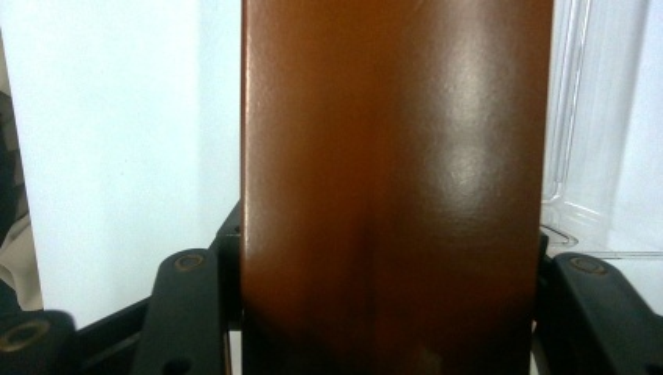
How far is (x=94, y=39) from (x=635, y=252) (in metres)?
0.345

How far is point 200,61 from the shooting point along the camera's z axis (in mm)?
189

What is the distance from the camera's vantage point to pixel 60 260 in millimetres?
212

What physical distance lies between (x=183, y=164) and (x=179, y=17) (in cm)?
8.1

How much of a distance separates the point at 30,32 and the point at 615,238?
0.362m

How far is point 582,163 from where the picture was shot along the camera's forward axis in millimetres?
199

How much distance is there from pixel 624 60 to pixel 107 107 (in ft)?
0.962

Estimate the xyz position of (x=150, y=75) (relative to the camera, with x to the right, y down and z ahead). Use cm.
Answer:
(-10.1, -6.3, 19.0)

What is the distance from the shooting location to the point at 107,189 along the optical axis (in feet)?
0.666

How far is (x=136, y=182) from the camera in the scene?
0.202m

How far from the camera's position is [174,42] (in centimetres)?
18.7

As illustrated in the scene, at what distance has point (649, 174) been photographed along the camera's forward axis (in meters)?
0.201

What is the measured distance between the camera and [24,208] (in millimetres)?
284

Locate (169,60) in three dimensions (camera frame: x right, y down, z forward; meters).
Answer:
(-0.090, -0.071, 0.189)
